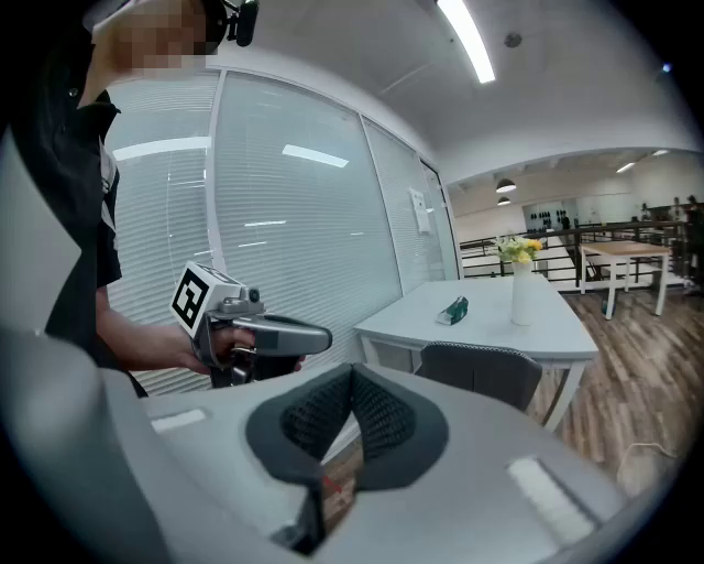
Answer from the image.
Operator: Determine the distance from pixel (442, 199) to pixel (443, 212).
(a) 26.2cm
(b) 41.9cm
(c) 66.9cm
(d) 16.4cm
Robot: a
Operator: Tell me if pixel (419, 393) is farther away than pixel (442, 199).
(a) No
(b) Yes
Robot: a
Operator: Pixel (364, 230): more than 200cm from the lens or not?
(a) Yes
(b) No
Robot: b
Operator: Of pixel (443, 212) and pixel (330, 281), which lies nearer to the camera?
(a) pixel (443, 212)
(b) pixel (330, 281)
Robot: b
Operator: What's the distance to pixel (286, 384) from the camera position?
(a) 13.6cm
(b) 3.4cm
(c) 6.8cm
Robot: c
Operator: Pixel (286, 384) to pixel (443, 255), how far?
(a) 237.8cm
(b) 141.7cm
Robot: a
